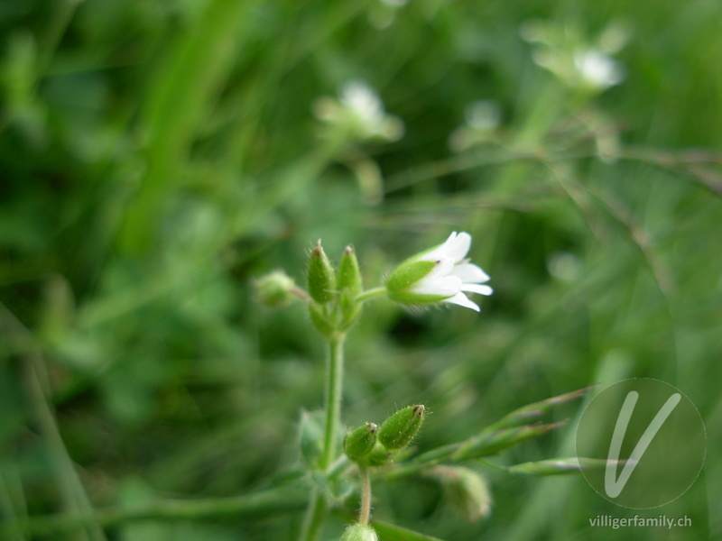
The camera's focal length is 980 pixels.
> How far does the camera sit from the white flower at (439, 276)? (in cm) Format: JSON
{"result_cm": 9.0}
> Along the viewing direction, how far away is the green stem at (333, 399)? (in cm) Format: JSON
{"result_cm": 8.8}
